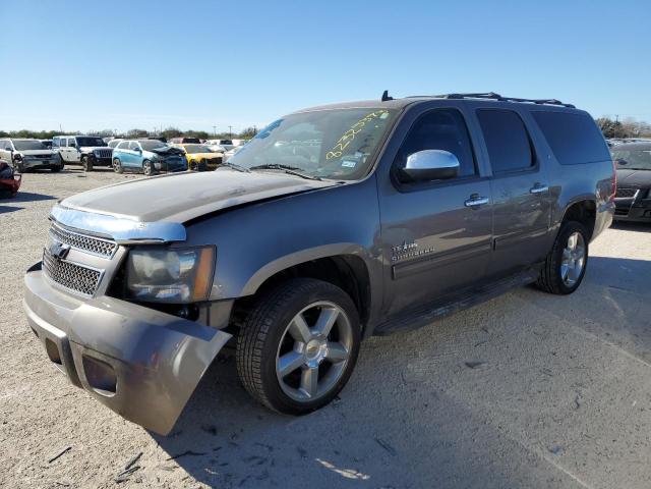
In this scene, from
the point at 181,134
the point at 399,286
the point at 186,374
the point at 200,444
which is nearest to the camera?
the point at 186,374

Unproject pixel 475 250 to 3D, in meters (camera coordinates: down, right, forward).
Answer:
(0.04, 1.14, 3.79)

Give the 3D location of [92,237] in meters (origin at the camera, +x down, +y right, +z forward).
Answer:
(-0.03, -1.22, 2.61)

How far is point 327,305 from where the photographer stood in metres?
2.88

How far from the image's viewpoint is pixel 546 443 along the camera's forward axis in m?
2.67

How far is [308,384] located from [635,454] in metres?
1.75

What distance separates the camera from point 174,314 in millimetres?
2465

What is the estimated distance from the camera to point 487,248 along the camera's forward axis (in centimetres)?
390

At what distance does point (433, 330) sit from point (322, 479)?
80.4 inches

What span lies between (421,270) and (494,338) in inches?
44.7

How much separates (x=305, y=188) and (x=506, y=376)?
1890mm

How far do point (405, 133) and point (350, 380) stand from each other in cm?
169

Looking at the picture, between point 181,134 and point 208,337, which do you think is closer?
point 208,337

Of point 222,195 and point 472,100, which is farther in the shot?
point 472,100

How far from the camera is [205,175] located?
140 inches

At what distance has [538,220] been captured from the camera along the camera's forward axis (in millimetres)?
4461

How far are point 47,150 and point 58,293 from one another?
24590 millimetres

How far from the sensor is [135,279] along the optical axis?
2.42 meters

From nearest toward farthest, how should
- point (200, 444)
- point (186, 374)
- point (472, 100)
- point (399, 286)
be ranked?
1. point (186, 374)
2. point (200, 444)
3. point (399, 286)
4. point (472, 100)

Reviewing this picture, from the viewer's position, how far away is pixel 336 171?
128 inches

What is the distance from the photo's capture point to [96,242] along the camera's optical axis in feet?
8.50

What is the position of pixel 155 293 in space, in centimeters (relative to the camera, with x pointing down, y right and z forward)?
(24, -82, 240)
